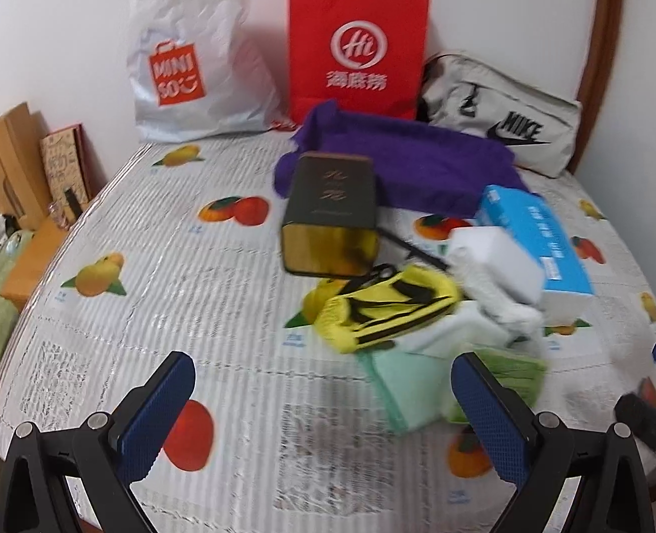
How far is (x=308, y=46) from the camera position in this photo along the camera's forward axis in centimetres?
40.0

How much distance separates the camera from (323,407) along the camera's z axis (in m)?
0.20

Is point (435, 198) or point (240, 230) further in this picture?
point (435, 198)

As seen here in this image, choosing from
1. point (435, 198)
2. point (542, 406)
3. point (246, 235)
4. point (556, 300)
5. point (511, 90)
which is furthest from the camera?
point (511, 90)

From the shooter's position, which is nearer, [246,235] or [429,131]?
[246,235]

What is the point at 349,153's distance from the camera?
43.4 centimetres

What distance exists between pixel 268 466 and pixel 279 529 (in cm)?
4.5

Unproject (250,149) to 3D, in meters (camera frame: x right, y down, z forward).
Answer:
(-0.117, -0.179, 0.435)

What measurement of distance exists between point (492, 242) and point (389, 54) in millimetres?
397

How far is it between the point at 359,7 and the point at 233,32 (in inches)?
7.73

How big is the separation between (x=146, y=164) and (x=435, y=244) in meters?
0.43

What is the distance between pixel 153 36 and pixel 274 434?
497mm

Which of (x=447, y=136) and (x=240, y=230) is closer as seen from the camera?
(x=240, y=230)

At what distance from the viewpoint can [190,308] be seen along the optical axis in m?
0.24

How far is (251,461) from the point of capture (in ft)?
0.55

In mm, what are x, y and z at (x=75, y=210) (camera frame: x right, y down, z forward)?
(-570, -128, 513)

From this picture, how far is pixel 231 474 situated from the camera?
0.16 metres

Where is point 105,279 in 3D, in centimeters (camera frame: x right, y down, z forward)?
(-22.6, 1.3, 25.4)

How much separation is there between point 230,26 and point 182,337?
395 millimetres

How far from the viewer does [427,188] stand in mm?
331

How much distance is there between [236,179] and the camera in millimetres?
376

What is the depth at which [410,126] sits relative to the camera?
0.47 m

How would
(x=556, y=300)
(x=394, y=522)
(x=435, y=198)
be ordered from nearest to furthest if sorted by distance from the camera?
(x=394, y=522) < (x=556, y=300) < (x=435, y=198)
